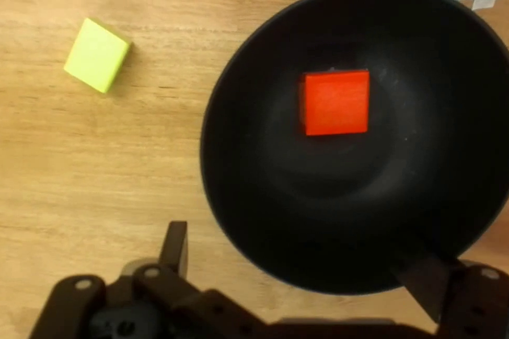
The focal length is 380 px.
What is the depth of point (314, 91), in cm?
22.8
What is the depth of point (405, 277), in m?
0.149
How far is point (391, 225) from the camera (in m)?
0.260
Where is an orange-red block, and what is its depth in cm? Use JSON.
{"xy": [337, 102], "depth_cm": 23.1}
